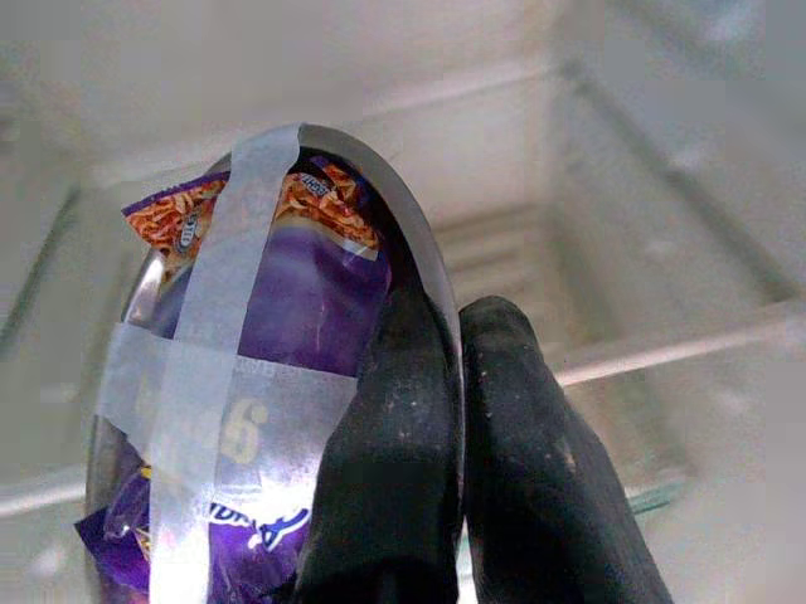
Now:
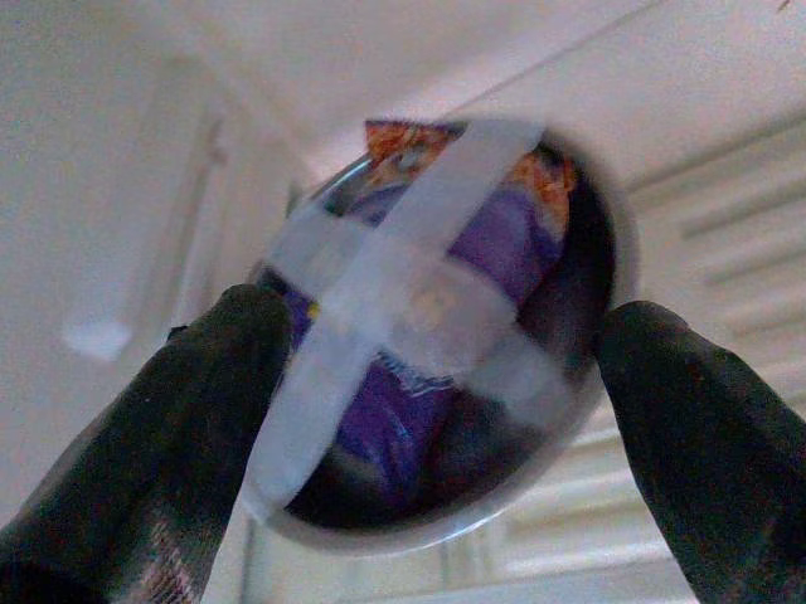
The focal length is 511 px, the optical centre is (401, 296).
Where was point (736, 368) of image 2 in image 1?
on the gripper
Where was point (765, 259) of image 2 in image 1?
hidden
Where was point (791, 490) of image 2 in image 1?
on the gripper
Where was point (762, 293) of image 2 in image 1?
hidden
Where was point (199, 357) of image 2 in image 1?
on the gripper
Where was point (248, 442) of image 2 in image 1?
on the gripper
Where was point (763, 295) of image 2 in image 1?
hidden
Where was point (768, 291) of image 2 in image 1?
hidden
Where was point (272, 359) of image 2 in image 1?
on the gripper
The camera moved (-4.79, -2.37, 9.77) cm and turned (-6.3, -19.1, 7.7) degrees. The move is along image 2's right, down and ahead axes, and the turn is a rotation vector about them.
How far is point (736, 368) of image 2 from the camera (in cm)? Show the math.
Same point in image 1: it moves with the camera, so can't triangulate
Depth ≈ 7.2 cm
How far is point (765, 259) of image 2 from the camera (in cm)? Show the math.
Same point in image 1: hidden, so can't triangulate
Depth ≈ 25.4 cm
